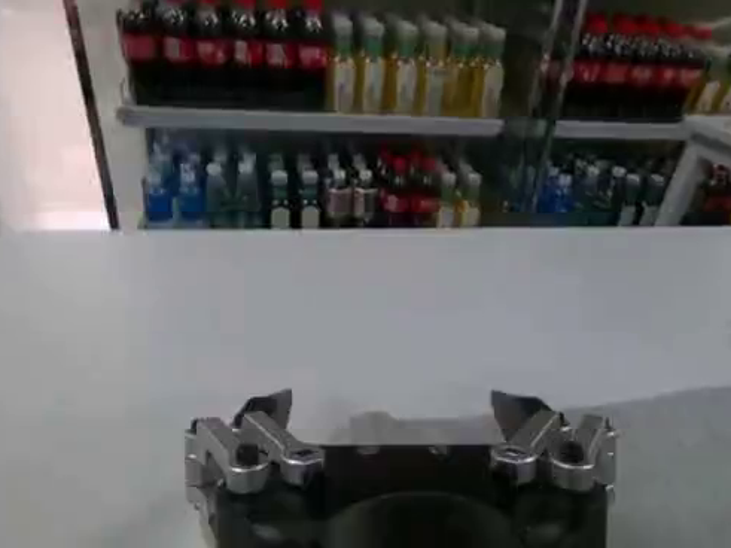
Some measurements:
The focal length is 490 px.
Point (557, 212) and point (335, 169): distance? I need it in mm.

Just about 630 millimetres.

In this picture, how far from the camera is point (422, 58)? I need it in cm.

Point (422, 58) sits about 114.9 centimetres away.

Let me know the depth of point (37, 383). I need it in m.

About 0.272 metres from the camera.

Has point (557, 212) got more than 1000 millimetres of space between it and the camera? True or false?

True.

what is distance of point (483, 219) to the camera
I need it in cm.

I'd estimate 136.2 centimetres.

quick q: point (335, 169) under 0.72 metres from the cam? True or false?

False.

